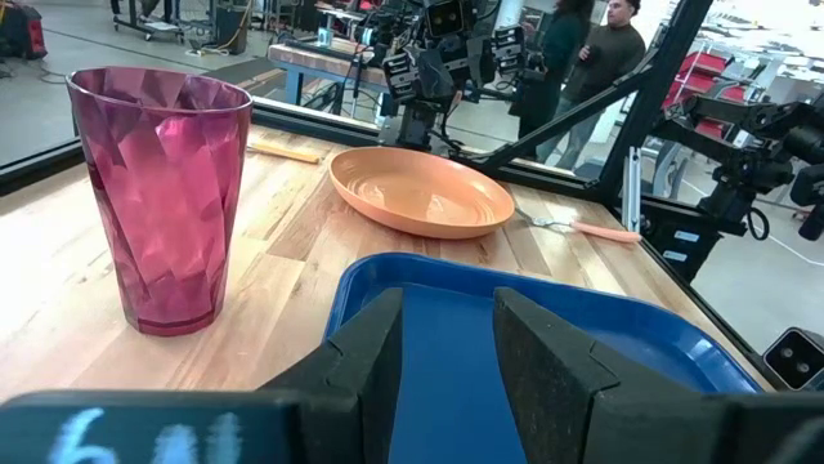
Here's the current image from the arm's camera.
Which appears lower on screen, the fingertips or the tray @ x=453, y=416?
the tray @ x=453, y=416
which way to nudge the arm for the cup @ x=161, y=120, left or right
left
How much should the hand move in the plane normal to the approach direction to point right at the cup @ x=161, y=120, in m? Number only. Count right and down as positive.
[-0.136, -0.039]
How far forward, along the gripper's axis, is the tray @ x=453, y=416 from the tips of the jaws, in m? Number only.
0.123
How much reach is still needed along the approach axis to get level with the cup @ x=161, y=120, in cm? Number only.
11.4
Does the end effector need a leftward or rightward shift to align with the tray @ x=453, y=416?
right
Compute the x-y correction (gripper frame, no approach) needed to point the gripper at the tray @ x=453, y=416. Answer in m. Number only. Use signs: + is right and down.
[0.015, 0.153]
